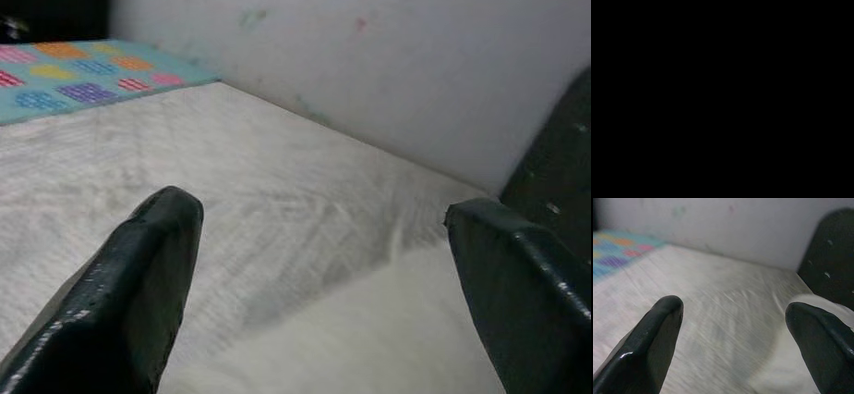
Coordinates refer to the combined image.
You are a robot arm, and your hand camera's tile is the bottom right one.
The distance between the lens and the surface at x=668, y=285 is 84.5 centimeters.
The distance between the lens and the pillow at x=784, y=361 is 45.0 centimeters.
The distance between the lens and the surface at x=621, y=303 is 66.2 centimeters.
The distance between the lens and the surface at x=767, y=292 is 102.8 centimeters.
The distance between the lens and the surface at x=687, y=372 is 46.9 centimeters.
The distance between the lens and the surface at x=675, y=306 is 8.6 centimeters.
